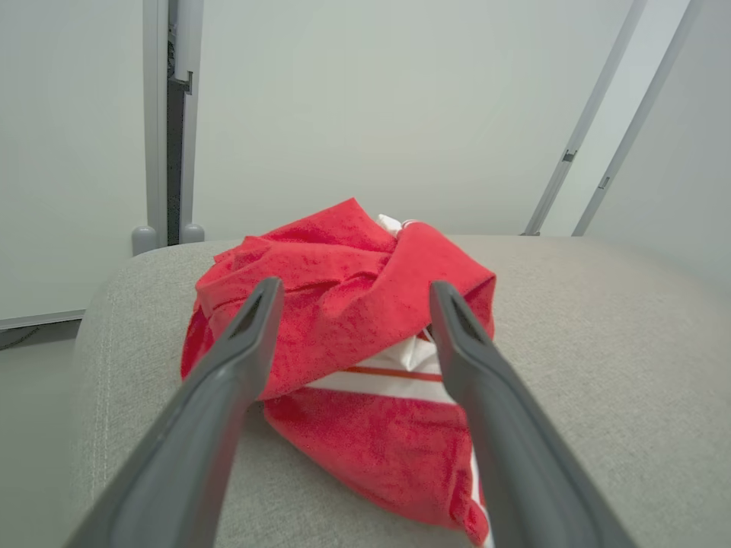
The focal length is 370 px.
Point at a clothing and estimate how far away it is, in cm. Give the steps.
Position in the image: (331, 250)
Edges: (311, 456), (452, 242)
Span in pixels = √((452 - 311)² + (456 - 242)²) = 256 px
Actual span ≈ 12.6 cm
Depth = focal length × actual span / span in pixels = 370 × 12.6 / 256 = 18.2 cm
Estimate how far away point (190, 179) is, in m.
0.636
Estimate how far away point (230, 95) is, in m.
0.597
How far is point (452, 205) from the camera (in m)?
1.018
